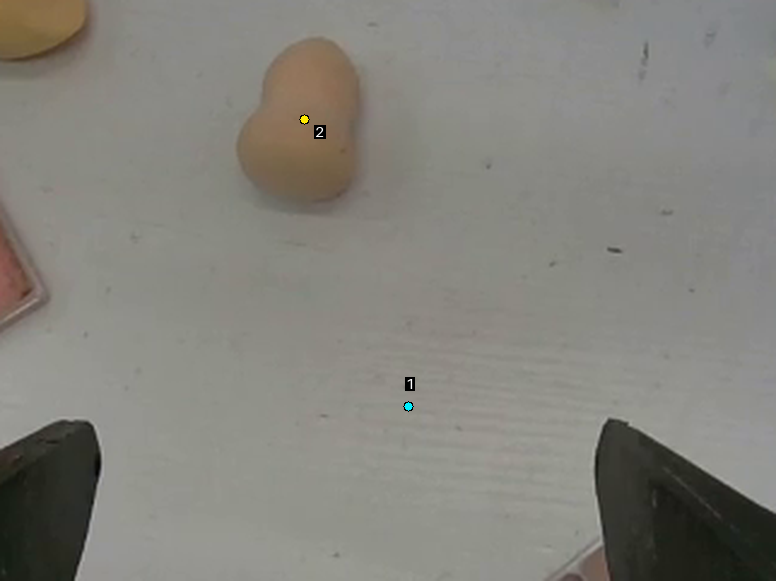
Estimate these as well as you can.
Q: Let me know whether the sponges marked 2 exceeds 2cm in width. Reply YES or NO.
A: YES.
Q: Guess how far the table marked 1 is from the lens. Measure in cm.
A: About 31.0cm.
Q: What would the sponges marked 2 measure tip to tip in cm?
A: About 5.3cm.
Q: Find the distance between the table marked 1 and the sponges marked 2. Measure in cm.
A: About 9.8cm.
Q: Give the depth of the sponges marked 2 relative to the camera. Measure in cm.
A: About 30.0cm.
